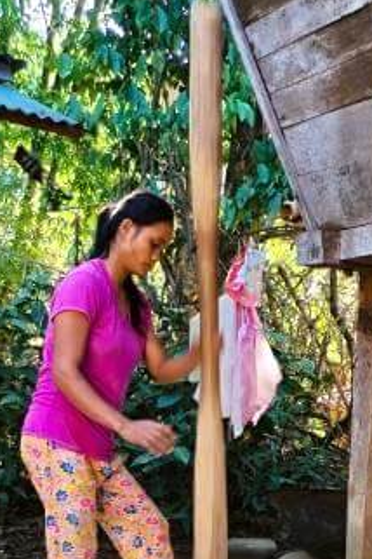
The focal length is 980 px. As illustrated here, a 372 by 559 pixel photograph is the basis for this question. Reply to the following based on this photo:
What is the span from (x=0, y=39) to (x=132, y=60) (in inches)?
205

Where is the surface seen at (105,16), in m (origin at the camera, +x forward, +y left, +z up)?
(8.20, 0.62, 2.05)

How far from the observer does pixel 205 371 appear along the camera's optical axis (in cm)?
350

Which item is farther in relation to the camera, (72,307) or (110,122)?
(110,122)

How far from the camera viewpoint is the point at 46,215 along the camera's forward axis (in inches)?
490

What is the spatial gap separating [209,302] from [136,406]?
10.1 ft

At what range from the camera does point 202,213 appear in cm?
366

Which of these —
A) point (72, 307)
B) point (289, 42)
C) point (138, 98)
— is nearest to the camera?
point (72, 307)

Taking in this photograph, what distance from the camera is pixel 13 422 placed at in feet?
21.1

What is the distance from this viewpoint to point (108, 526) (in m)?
3.32

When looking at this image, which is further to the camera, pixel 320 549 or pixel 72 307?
pixel 320 549

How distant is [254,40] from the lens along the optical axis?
4568 millimetres

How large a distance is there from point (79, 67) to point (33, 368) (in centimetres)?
308

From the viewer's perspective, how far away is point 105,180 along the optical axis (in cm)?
1122

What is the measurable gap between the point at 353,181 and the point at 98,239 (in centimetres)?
135

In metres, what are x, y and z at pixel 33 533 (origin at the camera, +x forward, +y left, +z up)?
(6.43, 1.01, -1.68)

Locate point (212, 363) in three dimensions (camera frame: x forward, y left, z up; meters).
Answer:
(3.51, -0.10, -0.30)

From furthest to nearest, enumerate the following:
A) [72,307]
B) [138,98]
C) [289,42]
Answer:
[138,98]
[289,42]
[72,307]

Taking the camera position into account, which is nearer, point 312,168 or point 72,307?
point 72,307

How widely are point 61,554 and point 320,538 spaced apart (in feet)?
7.16

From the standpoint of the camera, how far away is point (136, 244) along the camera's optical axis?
10.8 ft

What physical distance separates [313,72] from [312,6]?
0.86ft

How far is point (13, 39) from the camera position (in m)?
12.8
